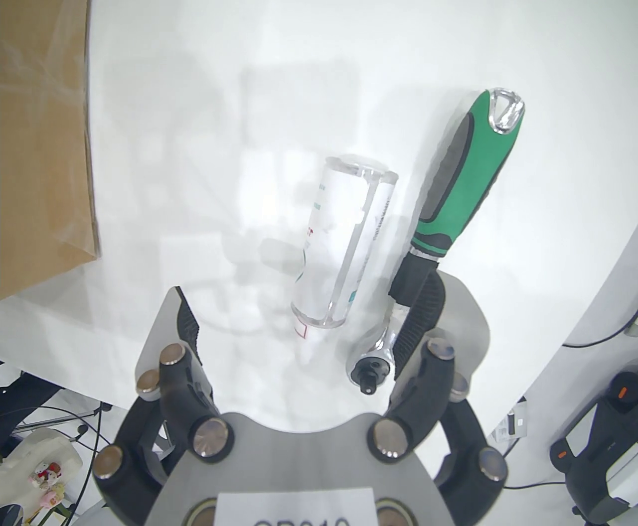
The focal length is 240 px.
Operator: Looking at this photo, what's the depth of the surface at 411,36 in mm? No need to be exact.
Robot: 116
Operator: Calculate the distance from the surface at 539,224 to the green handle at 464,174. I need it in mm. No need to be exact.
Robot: 73
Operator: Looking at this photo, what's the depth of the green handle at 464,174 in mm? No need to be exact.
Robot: 116
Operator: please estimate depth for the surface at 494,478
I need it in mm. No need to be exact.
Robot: 59
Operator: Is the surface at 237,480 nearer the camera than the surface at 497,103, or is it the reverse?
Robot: surface at 237,480
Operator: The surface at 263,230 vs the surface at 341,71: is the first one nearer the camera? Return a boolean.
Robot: False
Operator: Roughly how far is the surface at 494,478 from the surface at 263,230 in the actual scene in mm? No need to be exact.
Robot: 160
